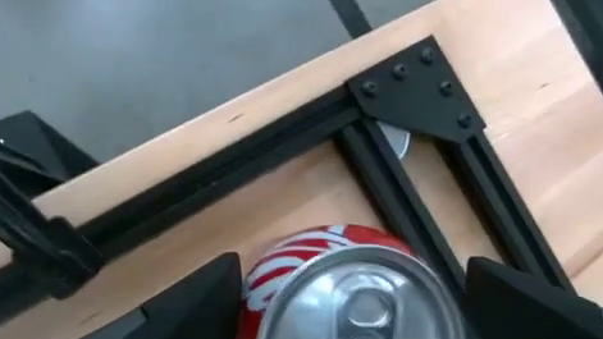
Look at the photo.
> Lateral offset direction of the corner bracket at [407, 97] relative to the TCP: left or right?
Right, judging by the image.
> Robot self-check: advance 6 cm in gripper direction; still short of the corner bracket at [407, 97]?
Yes.
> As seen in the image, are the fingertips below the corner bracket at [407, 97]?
Yes.
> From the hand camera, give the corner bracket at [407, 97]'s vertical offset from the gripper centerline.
A correction of 2.8 cm up.
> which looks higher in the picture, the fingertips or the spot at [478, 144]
The spot at [478, 144] is higher in the picture.
